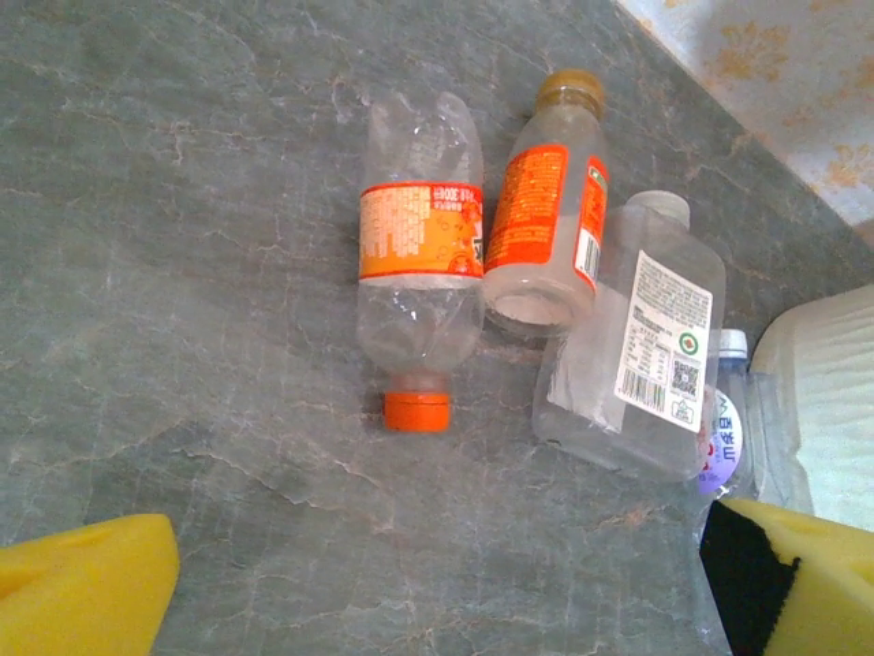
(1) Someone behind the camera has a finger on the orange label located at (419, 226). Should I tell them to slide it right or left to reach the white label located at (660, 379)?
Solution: right
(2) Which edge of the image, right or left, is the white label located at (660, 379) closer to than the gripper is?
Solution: right
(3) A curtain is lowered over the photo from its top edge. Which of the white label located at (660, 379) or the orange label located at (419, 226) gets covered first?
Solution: the orange label
